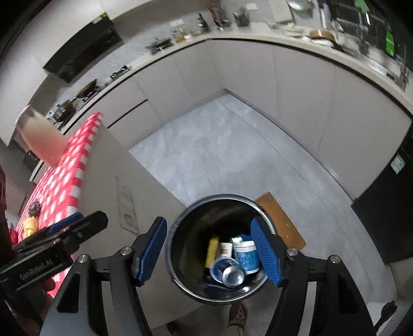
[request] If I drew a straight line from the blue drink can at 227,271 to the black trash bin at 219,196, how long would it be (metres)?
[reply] Roughly 0.20 meters
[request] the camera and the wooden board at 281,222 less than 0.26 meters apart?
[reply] No
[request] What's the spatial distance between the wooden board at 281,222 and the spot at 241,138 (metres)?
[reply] Roughly 0.99 meters
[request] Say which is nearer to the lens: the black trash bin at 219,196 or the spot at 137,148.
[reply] The black trash bin at 219,196
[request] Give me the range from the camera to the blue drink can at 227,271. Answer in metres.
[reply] Roughly 0.35 meters
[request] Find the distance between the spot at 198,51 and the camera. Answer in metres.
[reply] Roughly 1.27 meters
